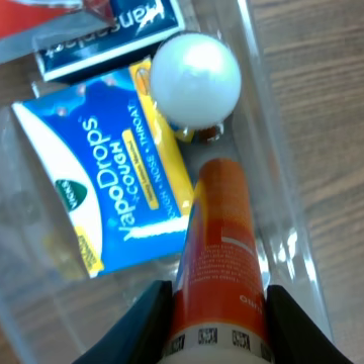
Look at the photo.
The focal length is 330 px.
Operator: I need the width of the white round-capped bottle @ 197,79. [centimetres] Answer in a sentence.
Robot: Side to side, the width of the white round-capped bottle @ 197,79 is about 2.9 cm.
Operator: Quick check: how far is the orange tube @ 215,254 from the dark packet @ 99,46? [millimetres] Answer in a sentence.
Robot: A straight line from the orange tube @ 215,254 to the dark packet @ 99,46 would be 127 mm long.
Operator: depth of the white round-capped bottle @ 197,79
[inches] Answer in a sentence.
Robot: The z-distance from the camera to the white round-capped bottle @ 197,79 is 4.1 in.
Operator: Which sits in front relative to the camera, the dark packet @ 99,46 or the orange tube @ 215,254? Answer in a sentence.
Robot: Of the dark packet @ 99,46 and the orange tube @ 215,254, the shallower in depth is the orange tube.
